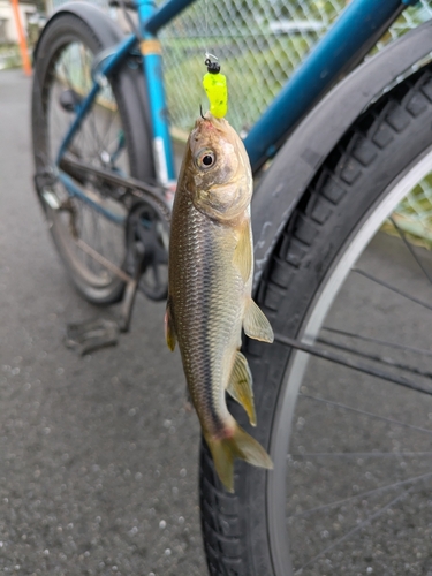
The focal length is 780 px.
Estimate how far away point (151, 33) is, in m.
1.381
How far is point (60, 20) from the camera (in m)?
1.606
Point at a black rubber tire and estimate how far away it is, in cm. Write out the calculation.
Position in the image: (128, 116)
Edges: (80, 17), (103, 303)
Apparent span = sqrt((103 - 80)^2 + (303 - 17)^2) = 287 px
Real span ≈ 54.9 cm
Distance from the camera = focal length * real span / apparent span = 780 * 54.9 / 287 = 149.2 cm
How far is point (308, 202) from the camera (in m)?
0.932
